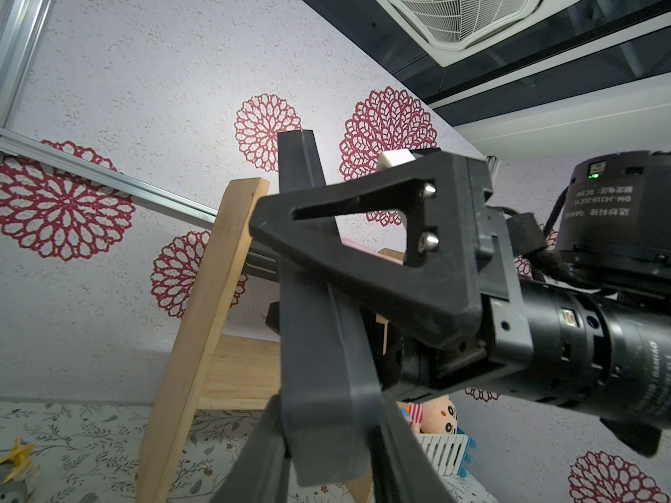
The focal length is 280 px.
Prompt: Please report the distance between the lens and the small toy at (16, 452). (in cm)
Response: 36.0 cm.

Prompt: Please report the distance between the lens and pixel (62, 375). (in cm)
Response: 57.2 cm.

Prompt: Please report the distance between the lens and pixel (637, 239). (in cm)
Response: 13.0 cm.

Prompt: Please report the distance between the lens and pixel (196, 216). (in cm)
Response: 63.1 cm.

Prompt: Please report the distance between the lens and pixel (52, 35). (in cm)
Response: 49.0 cm.

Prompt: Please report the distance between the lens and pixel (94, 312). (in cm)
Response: 58.2 cm.

